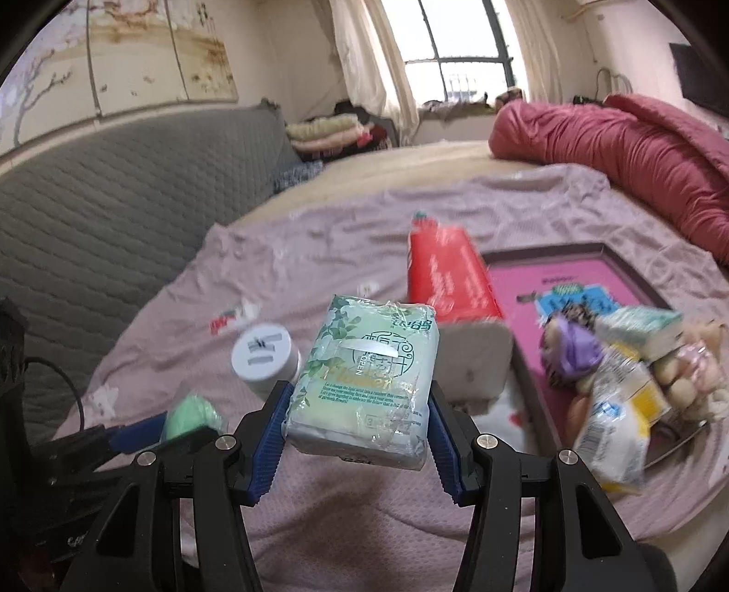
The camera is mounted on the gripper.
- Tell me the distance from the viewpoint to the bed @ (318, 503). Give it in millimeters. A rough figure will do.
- Approximately 171 mm
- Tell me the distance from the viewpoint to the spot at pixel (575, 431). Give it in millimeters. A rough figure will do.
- Approximately 142 mm
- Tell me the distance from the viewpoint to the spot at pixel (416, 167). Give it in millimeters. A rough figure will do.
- Approximately 1059 mm
